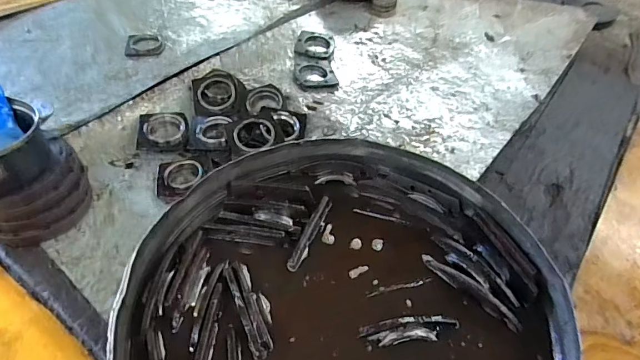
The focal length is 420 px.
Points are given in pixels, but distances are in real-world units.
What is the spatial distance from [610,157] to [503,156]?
41.1 cm

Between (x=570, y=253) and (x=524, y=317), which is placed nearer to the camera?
(x=524, y=317)

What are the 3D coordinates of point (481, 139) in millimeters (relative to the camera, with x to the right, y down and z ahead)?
(515, -128, 1333)

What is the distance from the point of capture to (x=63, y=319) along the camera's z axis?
3.011 ft

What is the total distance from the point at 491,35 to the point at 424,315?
147.8 cm

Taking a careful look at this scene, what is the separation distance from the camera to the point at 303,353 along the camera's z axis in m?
0.555

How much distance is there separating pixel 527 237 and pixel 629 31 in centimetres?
202.0

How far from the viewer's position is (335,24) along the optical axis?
1772mm

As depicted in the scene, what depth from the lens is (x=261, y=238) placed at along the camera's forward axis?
2.164 ft

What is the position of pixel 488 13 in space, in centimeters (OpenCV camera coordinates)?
(71.9, -71.4, 179.4)

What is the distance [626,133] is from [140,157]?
1.639 metres

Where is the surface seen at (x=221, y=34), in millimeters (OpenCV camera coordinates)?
(-409, -608, 1748)

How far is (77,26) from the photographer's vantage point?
1.689 metres

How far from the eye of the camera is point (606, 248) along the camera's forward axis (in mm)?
1152

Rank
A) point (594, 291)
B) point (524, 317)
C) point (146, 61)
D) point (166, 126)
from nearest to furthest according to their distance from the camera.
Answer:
1. point (524, 317)
2. point (594, 291)
3. point (166, 126)
4. point (146, 61)

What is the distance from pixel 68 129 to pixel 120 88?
267 mm

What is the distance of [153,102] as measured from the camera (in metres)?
1.349

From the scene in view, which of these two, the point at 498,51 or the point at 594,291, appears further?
the point at 498,51

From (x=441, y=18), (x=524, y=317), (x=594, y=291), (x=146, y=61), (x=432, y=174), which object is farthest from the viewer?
(x=441, y=18)

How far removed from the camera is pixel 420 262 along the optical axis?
642 mm

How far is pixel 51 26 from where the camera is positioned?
168.8 centimetres

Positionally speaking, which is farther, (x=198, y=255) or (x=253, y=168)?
(x=253, y=168)

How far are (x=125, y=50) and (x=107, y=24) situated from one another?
0.192 metres
